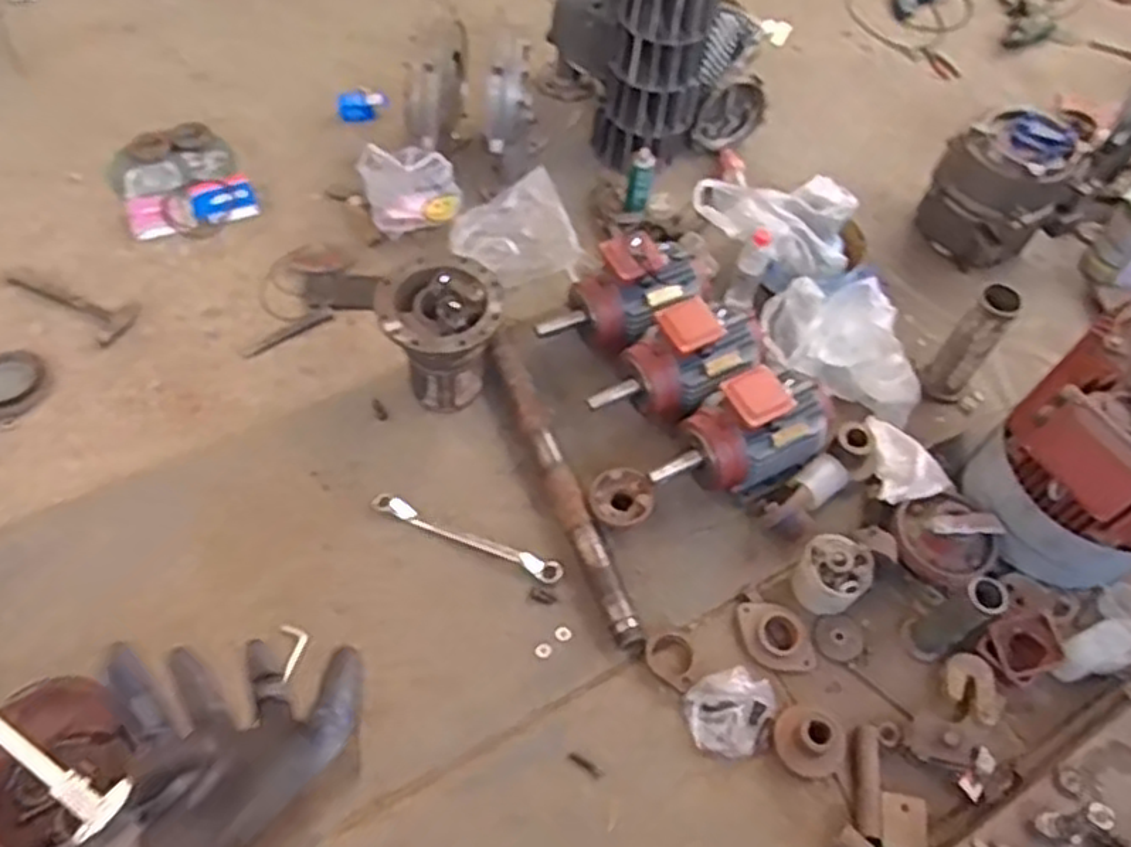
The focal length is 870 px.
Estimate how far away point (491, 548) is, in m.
1.60
